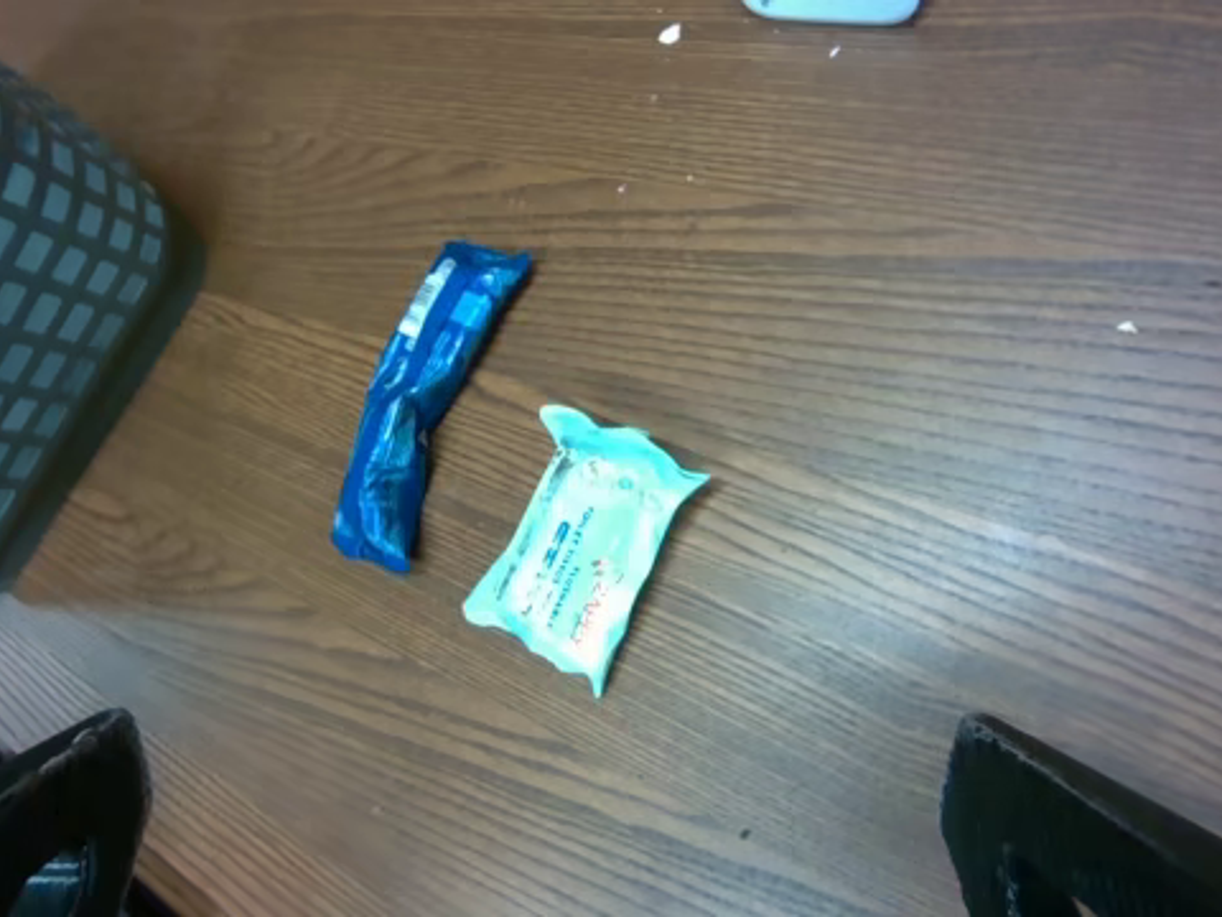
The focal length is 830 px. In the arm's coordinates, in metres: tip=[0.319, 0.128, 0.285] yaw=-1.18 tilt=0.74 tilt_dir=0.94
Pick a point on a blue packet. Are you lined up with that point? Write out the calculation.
Blue packet: pixel (477, 276)
Spot straight below the gripper: (833, 651)
Gap right in the image: about -0.171 m
Gap up in the image: about 0.192 m
Image right, in the arm's axes = (cos(yaw), sin(yaw)) = (cos(-1.18), sin(-1.18)) = (0.381, -0.925)
Image up, in the arm's axes = (-sin(yaw), cos(yaw)) = (0.925, 0.381)
Move = gap right * image right + gap up * image up = -0.171 * (0.381, -0.925) + 0.192 * (0.925, 0.381) = (0.112, 0.231) m
Target = tip + move = (0.319, 0.128) + (0.112, 0.231) = (0.431, 0.359) m
Length of the move = sqrt(0.112^2 + 0.231^2) = 0.257 m
Lined up (within 0.02 m)? 0.257 >= 0.02, so no
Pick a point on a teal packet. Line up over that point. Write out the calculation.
Teal packet: pixel (556, 594)
Spot straight below the gripper: (833, 651)
Gap right in the image: about -0.121 m
Gap up in the image: about 0.024 m
Image right, in the arm's axes = (cos(yaw), sin(yaw)) = (cos(-1.18), sin(-1.18)) = (0.381, -0.925)
Image up, in the arm's axes = (-sin(yaw), cos(yaw)) = (0.925, 0.381)
Move = gap right * image right + gap up * image up = -0.121 * (0.381, -0.925) + 0.024 * (0.925, 0.381) = (-0.024, 0.121) m
Target = tip + move = (0.319, 0.128) + (-0.024, 0.121) = (0.295, 0.249) m
Length of the move = sqrt((-0.024)^2 + 0.121^2) = 0.123 m
Already lined up (within 0.02 m)? 0.123 >= 0.02, so no
